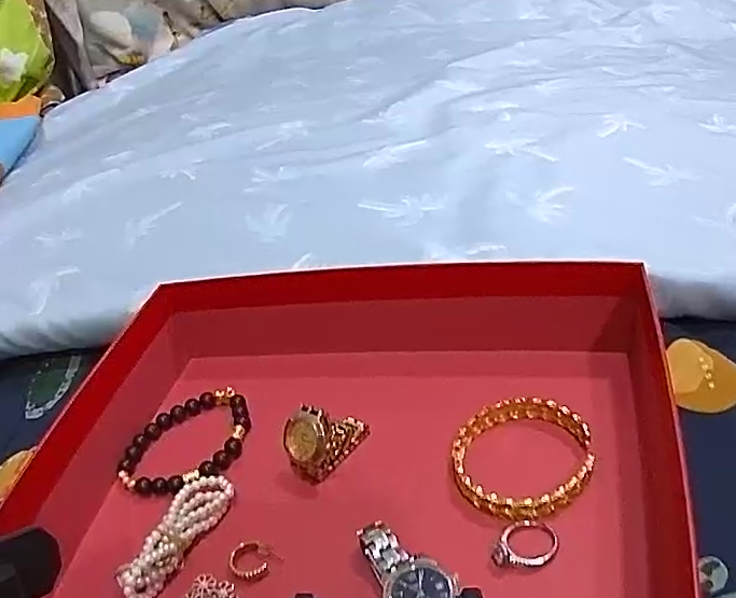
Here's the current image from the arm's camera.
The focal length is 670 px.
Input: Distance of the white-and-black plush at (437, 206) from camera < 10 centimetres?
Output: Not in frame
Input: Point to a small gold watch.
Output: (318, 432)
